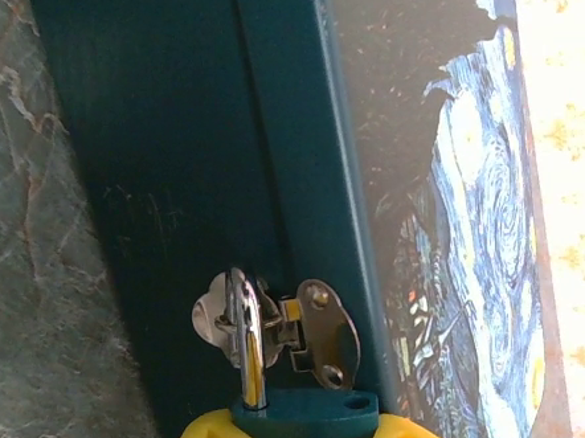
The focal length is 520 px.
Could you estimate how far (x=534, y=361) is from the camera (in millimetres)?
183

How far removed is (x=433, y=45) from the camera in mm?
112

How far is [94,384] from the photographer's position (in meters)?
0.129

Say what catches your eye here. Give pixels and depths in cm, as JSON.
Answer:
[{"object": "metal hasp", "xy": [318, 330], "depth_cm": 9.3}]

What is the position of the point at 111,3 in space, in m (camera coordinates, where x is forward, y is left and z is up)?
(0.105, 0.035, 0.042)

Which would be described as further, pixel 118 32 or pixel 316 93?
pixel 118 32

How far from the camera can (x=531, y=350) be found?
179mm

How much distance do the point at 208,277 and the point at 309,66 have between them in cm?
5.0

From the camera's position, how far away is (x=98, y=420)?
0.130 metres

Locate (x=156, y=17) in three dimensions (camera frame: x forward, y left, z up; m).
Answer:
(0.099, 0.025, 0.037)

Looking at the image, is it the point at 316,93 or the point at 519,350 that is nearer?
the point at 316,93

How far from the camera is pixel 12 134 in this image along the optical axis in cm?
11.8

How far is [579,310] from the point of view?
1.892 ft

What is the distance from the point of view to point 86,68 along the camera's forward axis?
4.58 inches

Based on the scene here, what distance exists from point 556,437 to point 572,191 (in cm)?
29.5

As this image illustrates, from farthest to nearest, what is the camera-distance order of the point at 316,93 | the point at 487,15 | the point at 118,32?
the point at 487,15, the point at 118,32, the point at 316,93

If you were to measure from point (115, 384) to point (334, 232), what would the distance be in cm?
8.1

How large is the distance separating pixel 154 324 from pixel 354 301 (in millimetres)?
61
